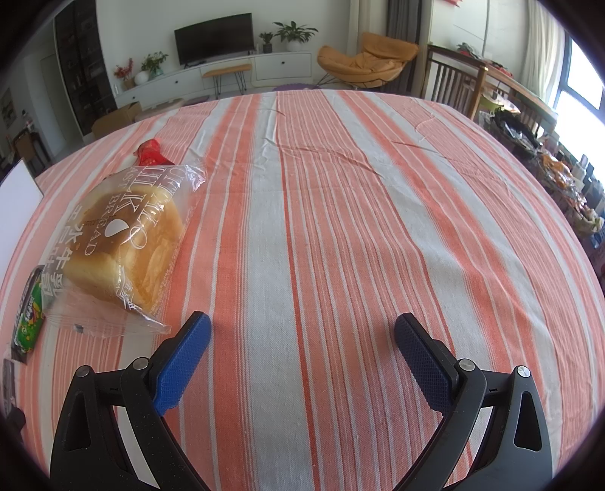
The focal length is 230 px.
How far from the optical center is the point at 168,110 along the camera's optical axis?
1.757m

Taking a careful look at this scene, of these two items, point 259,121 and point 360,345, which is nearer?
point 360,345

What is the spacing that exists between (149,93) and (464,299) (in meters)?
3.019

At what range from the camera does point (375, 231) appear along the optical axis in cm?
14.5

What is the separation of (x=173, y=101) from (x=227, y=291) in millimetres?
2743

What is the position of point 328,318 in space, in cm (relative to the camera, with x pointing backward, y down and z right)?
(-11.3, 3.4, 1.5)

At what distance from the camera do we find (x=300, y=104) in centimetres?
29.8

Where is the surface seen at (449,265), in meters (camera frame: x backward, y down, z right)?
(-0.127, 0.010, 0.096)

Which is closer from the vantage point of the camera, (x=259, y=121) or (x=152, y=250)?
(x=152, y=250)

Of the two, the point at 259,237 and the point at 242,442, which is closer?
the point at 242,442

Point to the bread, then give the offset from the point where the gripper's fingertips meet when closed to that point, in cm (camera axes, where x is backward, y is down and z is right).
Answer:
(121, 238), offset (4.2, -4.2, -8.5)

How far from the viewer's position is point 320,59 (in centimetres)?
132.2

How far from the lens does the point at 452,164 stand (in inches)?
7.92

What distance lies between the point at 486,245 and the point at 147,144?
0.327m

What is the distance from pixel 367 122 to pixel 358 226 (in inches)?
7.31

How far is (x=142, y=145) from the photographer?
0.633 feet

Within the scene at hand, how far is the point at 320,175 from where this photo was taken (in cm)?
18.2

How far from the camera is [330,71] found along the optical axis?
1.317 m
